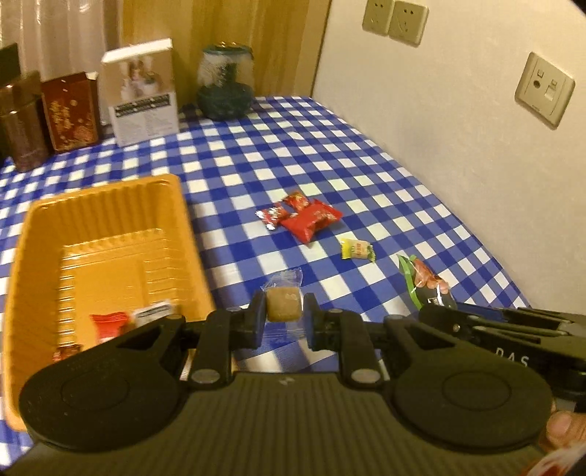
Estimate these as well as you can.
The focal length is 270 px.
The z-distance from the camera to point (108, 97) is 37.8cm.
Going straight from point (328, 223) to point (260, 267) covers 10.8cm.
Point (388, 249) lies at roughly 36.0cm from the camera.
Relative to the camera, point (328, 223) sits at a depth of 35.7cm.
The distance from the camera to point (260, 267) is 31.6cm.
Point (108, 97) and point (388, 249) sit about 54.1cm from each other.
